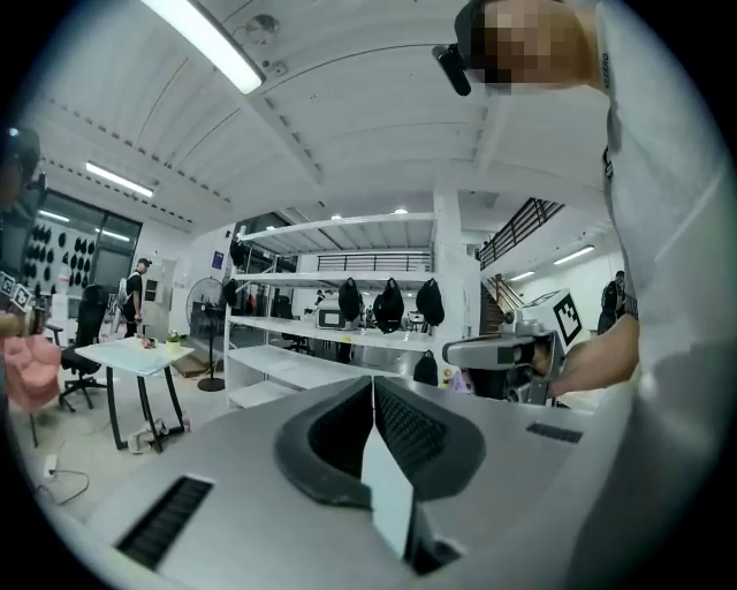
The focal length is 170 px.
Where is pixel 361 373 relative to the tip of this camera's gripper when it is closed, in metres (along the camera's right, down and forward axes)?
(-0.083, 0.669, 1.371)

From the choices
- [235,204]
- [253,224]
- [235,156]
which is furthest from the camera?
[253,224]

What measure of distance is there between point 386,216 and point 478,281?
2687mm

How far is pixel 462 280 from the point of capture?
1322 mm

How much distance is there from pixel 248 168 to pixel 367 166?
62.00 inches

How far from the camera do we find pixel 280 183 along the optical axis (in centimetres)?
207.6

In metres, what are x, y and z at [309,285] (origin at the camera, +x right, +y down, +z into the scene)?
(-0.647, -0.095, 1.806)

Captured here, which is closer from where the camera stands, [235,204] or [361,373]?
[361,373]

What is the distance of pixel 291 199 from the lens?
2142 mm

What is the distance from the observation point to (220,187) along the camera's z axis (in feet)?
6.384

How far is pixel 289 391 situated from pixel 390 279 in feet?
5.764

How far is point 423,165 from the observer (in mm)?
1658

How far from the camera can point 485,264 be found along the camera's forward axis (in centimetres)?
559.6

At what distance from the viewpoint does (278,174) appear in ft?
6.190

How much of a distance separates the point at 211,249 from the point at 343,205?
13.268 ft

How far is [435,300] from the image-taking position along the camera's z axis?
92.0cm

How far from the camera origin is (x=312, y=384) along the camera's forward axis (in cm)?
115.6

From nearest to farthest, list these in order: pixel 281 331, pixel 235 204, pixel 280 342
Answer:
1. pixel 281 331
2. pixel 235 204
3. pixel 280 342

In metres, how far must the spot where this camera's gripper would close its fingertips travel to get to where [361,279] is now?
1.032

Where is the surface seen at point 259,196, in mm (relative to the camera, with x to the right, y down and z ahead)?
(-1744, -1556, 2277)

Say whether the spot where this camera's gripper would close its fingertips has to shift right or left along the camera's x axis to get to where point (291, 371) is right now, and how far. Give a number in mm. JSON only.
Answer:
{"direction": "left", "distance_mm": 654}

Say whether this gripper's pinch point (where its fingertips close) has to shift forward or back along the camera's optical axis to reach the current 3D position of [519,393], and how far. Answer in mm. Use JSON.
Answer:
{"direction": "forward", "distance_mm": 54}

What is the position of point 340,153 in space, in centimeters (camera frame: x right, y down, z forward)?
(-32.3, -156.5, 160.9)

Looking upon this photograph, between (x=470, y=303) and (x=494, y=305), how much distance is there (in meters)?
2.296

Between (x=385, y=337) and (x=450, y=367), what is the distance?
22.82 inches

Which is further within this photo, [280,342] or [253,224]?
[253,224]

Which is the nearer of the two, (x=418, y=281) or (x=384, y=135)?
(x=418, y=281)
